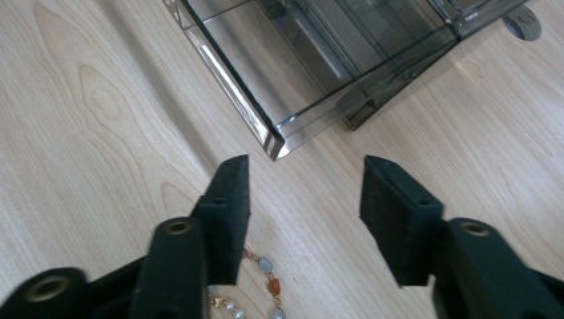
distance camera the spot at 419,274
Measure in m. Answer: Approx. 0.074 m
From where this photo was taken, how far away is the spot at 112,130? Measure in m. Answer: Approx. 0.181 m
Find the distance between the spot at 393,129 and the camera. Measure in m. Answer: Approx. 0.226 m
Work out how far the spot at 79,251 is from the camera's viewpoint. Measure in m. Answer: Approx. 0.159 m
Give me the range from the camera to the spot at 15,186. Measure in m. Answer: Approx. 0.161 m
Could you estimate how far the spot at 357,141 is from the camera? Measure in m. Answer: Approx. 0.216 m
